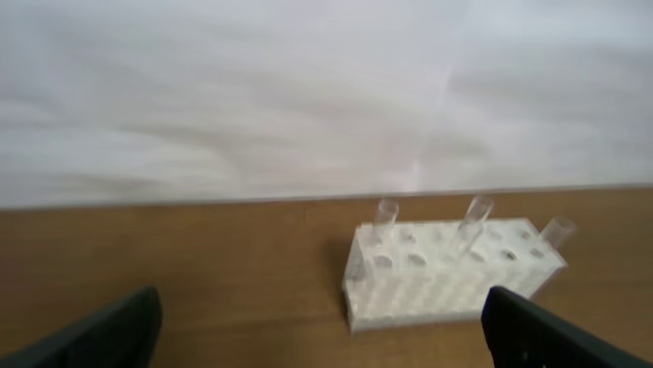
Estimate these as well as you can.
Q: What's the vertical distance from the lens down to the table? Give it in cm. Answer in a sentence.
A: It's 30.7 cm up.
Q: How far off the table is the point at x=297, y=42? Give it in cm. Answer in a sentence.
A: It's 20.8 cm up.
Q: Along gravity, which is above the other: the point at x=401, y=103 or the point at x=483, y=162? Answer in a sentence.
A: The point at x=401, y=103 is higher.
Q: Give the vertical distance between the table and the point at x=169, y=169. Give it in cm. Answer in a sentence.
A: Its height is 5.4 cm.
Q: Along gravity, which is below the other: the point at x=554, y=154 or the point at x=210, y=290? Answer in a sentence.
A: It's the point at x=210, y=290.
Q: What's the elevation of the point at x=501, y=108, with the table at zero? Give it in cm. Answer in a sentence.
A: Its height is 14.0 cm.
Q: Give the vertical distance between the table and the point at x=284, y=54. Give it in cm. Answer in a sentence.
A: It's 19.5 cm up.
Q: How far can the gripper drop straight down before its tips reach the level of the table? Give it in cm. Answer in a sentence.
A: The tips are 21.9 cm up.
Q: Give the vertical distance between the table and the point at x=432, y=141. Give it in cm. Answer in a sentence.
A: It's 9.1 cm up.
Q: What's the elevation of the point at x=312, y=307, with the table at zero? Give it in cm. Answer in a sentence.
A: Its height is 0.0 cm.
